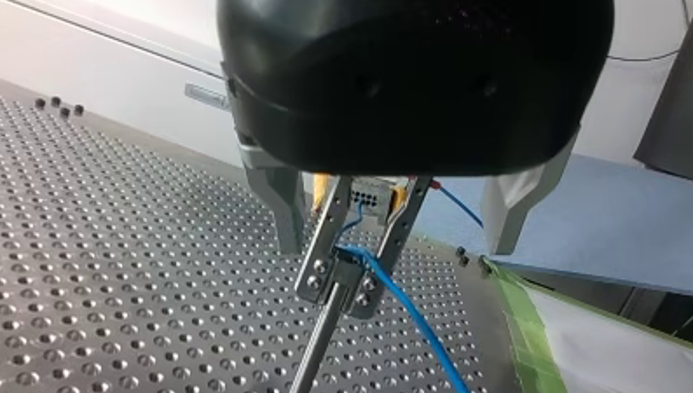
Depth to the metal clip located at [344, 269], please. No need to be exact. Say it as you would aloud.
one hundred ninety-four millimetres
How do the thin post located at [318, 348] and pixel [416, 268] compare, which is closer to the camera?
the thin post located at [318, 348]
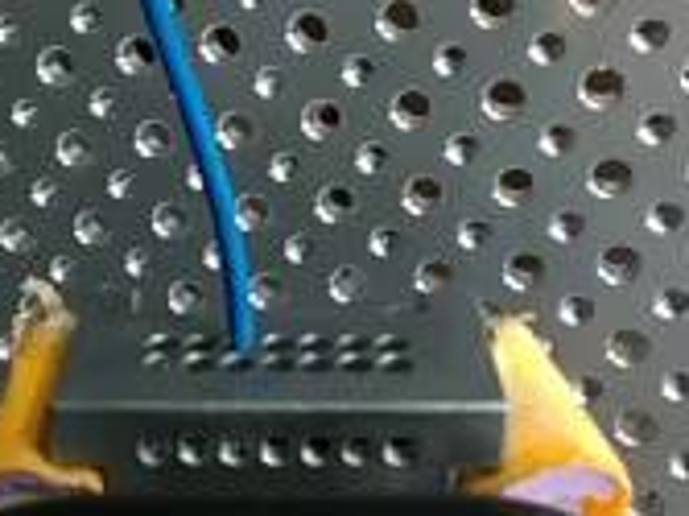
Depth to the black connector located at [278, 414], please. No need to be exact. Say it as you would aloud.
one hundred nine millimetres
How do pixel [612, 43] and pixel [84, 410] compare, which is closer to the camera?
pixel [84, 410]
